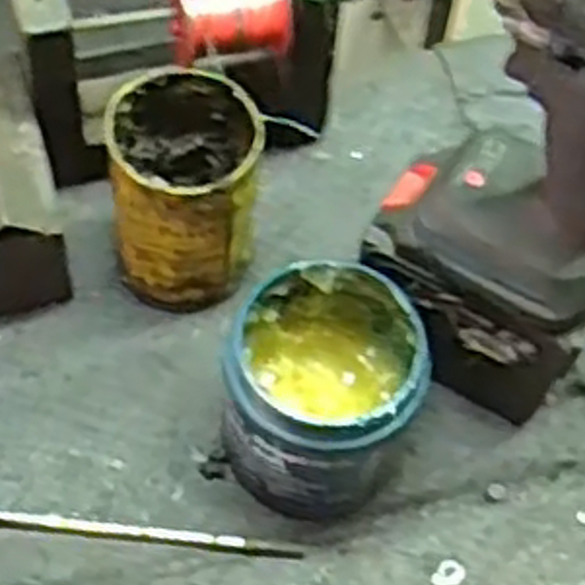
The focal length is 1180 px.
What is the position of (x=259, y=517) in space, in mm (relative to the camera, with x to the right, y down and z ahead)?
(-17, 115, 596)

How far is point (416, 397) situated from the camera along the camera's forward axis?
1.714 feet

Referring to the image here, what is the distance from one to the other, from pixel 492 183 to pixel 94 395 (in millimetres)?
236

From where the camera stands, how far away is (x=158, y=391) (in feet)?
2.040

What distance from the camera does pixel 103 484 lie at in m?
0.599

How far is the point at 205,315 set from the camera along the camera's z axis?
650 millimetres

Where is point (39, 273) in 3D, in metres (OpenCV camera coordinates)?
(-0.137, -0.011, 0.635)

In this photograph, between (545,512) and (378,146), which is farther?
(378,146)

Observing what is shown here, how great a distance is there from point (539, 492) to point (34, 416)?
26.7 cm

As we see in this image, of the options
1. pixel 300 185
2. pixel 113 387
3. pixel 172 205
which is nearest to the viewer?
pixel 172 205

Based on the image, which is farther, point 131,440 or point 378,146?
point 378,146

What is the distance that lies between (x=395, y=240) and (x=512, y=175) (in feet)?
0.209

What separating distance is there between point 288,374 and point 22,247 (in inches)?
6.31

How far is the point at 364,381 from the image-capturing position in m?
0.593

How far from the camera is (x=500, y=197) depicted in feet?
1.754

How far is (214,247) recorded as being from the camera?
60.2 centimetres

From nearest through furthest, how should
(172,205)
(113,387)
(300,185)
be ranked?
(172,205) → (113,387) → (300,185)

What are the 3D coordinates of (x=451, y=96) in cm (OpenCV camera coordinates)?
(9.8, -12.1, 74.3)

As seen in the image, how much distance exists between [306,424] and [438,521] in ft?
0.404

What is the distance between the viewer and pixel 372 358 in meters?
0.594

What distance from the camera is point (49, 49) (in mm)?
575

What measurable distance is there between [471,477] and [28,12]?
32.0 cm

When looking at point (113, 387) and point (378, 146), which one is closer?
point (113, 387)
